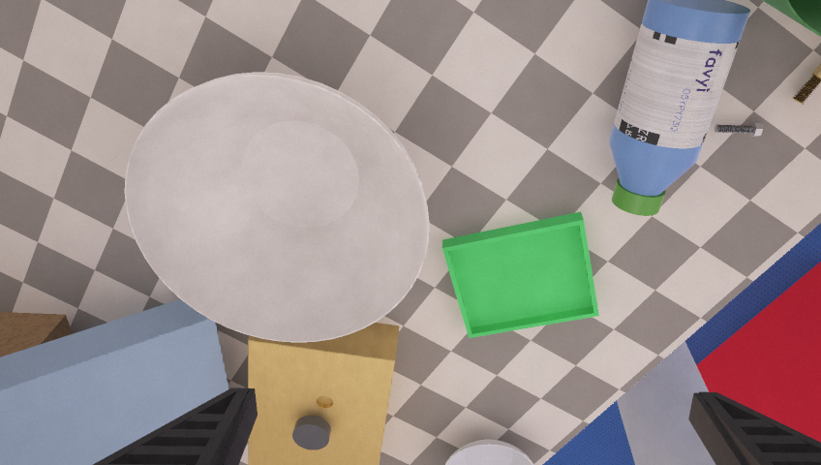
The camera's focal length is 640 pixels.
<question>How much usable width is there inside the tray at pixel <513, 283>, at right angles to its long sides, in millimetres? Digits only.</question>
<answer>78</answer>
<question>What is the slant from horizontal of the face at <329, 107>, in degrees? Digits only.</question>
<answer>45</answer>
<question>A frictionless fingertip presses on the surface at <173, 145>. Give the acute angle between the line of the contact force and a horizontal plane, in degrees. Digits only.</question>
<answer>37</answer>
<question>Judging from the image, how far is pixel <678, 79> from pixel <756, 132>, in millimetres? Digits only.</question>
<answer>94</answer>
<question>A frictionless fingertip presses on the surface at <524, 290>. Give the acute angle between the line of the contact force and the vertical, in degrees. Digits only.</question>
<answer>0</answer>
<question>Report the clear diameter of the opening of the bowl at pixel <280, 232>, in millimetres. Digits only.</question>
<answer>181</answer>
